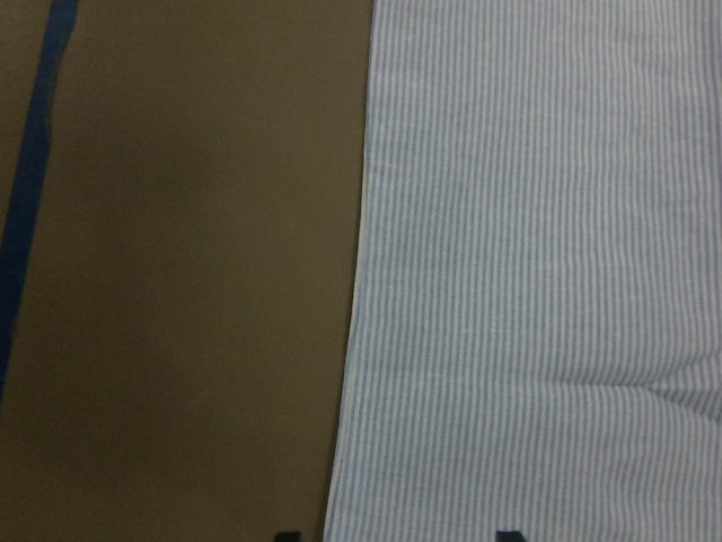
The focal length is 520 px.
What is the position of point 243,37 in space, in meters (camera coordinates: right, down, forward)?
(-0.044, -0.088, 0.195)

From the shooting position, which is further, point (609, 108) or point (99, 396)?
point (609, 108)

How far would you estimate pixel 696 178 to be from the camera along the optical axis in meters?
0.20

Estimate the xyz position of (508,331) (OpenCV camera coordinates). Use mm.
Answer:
(51, 20, 182)

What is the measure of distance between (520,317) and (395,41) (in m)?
0.11

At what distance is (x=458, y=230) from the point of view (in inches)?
7.38

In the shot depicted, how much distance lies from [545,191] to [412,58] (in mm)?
71

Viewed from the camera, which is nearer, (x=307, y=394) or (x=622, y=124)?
(x=307, y=394)

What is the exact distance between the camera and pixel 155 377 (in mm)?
174

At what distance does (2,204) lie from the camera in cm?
18.1

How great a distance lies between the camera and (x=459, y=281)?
18.4cm

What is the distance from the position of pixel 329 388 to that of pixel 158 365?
57 millimetres

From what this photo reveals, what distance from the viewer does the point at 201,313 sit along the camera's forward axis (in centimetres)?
17.8

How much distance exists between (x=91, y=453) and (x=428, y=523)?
0.363ft

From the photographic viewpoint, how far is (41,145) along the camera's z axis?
185 mm

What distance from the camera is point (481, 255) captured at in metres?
0.19

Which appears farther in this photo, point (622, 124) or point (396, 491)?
point (622, 124)

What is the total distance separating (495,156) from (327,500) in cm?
13.3

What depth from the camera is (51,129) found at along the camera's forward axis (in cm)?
18.6

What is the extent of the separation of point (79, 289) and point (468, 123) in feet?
0.49

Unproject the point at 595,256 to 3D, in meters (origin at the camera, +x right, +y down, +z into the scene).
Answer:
(0.084, -0.006, 0.188)
